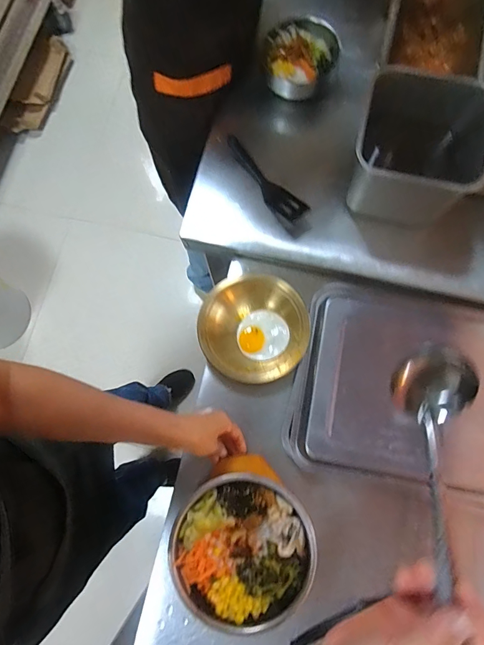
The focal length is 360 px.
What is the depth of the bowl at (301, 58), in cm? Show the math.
Opposite edges: (301, 17), (301, 101)
True size ≈ 14.7 cm
Size in pixels = 101 - 17 = 84 px
Depth = focal length * true size / size in pixels = 360 * 14.7 / 84 = 63.0 cm
